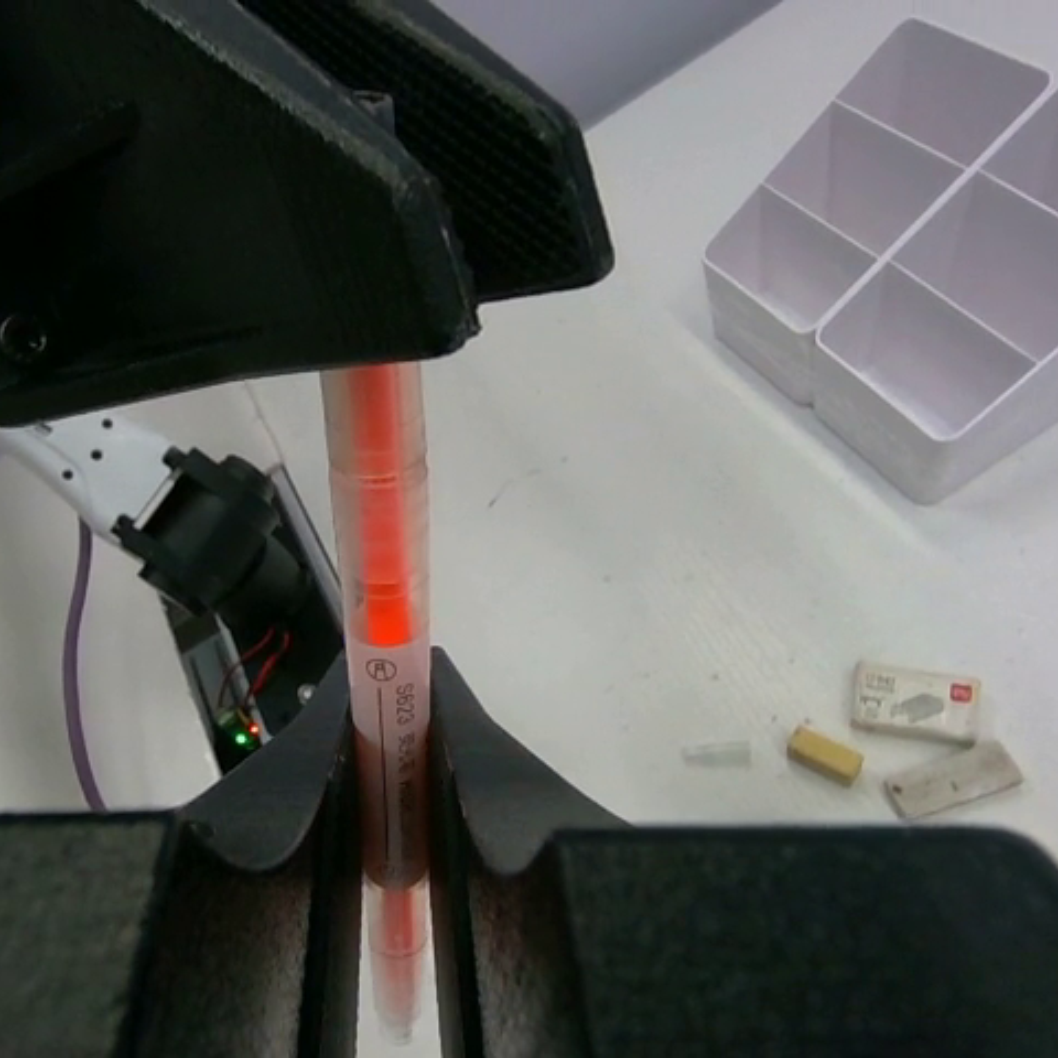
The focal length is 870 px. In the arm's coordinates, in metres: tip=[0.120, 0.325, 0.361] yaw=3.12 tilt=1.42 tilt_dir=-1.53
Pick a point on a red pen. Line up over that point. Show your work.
Red pen: pixel (384, 508)
Spot straight below the gripper: (395, 646)
Gap right in the image ≈ 0.025 m
Gap up in the image ≈ -0.016 m, ignoring height (the point only appears above the landing spot because of the viewpoint)
Image right, in the arm's axes = (cos(yaw), sin(yaw)) = (cos(3.12), sin(3.12)) = (-1.000, 0.022)
Image up, in the arm's axes = (-sin(yaw), cos(yaw)) = (-0.022, -1.000)
Move = gap right × image right + gap up × image up = 0.025 × (-1.000, 0.022) + (-0.016) × (-0.022, -1.000) = (-0.025, 0.017) m
Target = tip + move = (0.120, 0.325) + (-0.025, 0.017) = (0.095, 0.342) m
Length of the move = √((-0.025)² + 0.017²) = 0.030 m
Lined up before moving (within 0.02 m)? 0.030 ≥ 0.02, so no
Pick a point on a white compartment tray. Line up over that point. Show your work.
White compartment tray: pixel (915, 287)
Spot straight below the gripper: (395, 646)
Gap right in the image ≈ 0.178 m
Gap up in the image ≈ 0.275 m
Image right, in the arm's axes = (cos(yaw), sin(yaw)) = (cos(3.12), sin(3.12)) = (-1.000, 0.022)
Image up, in the arm's axes = (-sin(yaw), cos(yaw)) = (-0.022, -1.000)
Move = gap right × image right + gap up × image up = 0.178 × (-1.000, 0.022) + 0.275 × (-0.022, -1.000) = (-0.184, -0.271) m
Target = tip + move = (0.120, 0.325) + (-0.184, -0.271) = (-0.064, 0.054) m
Length of the move = √((-0.184)² + (-0.271)²) = 0.328 m
Lined up before moving (within 0.02 m)? 0.328 ≥ 0.02, so no
